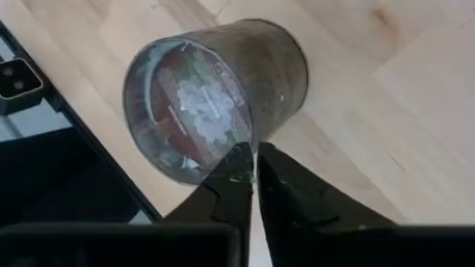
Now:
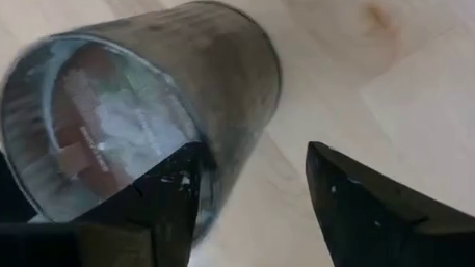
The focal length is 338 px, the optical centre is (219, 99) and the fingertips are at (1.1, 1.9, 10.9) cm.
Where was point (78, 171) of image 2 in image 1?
[168, 138]
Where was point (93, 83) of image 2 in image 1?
[174, 75]
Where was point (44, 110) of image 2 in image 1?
[145, 97]
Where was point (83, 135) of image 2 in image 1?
[170, 112]
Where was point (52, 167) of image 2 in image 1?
[152, 136]
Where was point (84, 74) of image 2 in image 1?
[169, 69]
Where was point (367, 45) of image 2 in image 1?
[376, 39]
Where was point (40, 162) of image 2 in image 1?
[146, 130]
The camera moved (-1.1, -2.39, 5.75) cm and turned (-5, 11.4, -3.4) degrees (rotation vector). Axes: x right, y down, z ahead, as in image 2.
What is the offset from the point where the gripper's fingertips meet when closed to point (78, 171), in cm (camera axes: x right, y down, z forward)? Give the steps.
Match in image 1: (168, 138)
Lens distortion: small
With the camera's turn undone = (168, 138) rotated by (5, -11.4, 3.4) degrees = (95, 104)
Disparity in y = 104 - 171 = -67 px
Pixels from centre = 104 - 99 = 5 px
Depth = (focal length * move down - pixels from centre * move ahead) / disparity = (338 * (-2.39) - 5 * 5.75) / (-67) = (-807.82 - 28.75) / (-67) = -836.57 / (-67) = 12.5 cm
Right of the camera = (x - centre x) * depth / focal length = (78 - 219) * 12.5 / 338 = -5.2 cm
Down from the camera = (y - centre y) * depth / focal length = (171 - 99) * 12.5 / 338 = 2.7 cm
Offset = (right, down, depth) - fingertips = (-5.2, 2.7, 12.5) - (1.1, 1.9, 10.9) = (-6.3, 0.8, 1.6) cm
Between the fingers? no
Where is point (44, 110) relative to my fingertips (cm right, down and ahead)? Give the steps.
Match in image 1: (145, 97)
Lens distortion: small
With the camera's turn undone = (145, 97) rotated by (5, -11.4, 3.4) degrees = (71, 59)
Disparity in y = 59 - 110 = -51 px
Pixels from centre = 59 - 99 = -40 px
Depth = (focal length * move down - pixels from centre * move ahead) / disparity = (338 * (-2.39) - (-40) * 5.75) / (-51) = (-807.82 - (-230)) / (-51) = -577.82 / (-51) = 11.3 cm
Right of the camera = (x - centre x) * depth / focal length = (44 - 219) * 11.3 / 338 = -5.9 cm
Down from the camera = (y - centre y) * depth / focal length = (110 - 99) * 11.3 / 338 = 0.4 cm
Offset = (right, down, depth) - fingertips = (-5.9, 0.4, 11.3) - (1.1, 1.9, 10.9) = (-7.0, -1.5, 0.4) cm
Between the fingers? no
